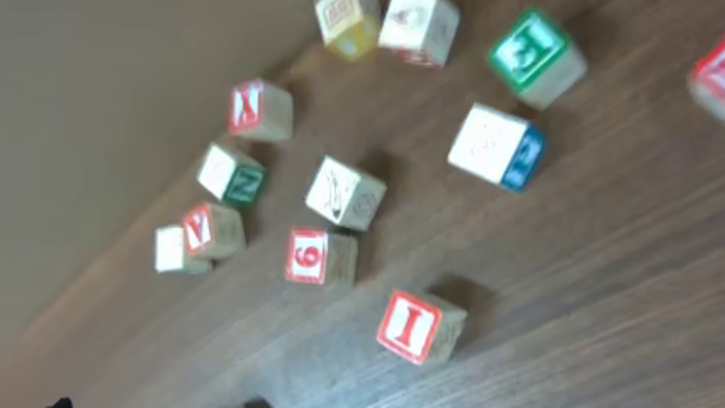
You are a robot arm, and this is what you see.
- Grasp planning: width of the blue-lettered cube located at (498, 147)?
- ~4 cm
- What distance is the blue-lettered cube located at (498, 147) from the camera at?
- ~27 cm
